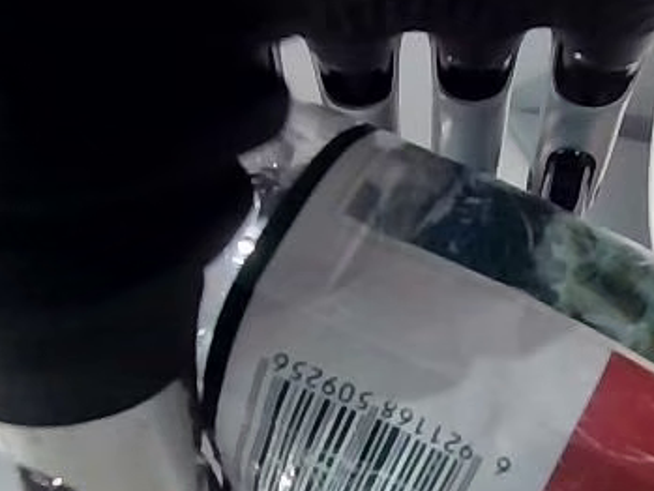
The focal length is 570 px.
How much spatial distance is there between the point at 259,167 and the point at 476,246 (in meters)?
0.034

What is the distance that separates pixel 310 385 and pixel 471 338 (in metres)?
0.023

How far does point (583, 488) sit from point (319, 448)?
3.6 cm

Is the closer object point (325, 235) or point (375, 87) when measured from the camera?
point (325, 235)

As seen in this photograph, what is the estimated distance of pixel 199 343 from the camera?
8.2 centimetres

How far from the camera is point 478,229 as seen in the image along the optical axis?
0.286 feet

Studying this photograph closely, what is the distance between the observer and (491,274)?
82 millimetres

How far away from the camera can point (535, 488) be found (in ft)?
0.220

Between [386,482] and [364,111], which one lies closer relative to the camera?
[386,482]

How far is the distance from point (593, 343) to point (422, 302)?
2.5 centimetres

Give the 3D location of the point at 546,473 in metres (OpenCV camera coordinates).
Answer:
(0.028, 0.029, 0.067)

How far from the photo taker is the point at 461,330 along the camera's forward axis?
7.7 centimetres

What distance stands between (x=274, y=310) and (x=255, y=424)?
17 millimetres

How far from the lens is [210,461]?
83mm

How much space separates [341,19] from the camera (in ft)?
0.224

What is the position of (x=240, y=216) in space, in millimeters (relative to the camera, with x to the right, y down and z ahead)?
(-9, -3, 64)

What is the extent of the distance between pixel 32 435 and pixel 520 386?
0.191 ft

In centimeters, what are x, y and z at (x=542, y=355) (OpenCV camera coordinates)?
(3.0, 1.5, 7.5)

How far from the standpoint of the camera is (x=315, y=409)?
7.7cm

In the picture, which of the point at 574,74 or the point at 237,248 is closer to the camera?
the point at 237,248

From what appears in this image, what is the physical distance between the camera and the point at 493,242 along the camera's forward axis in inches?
3.38
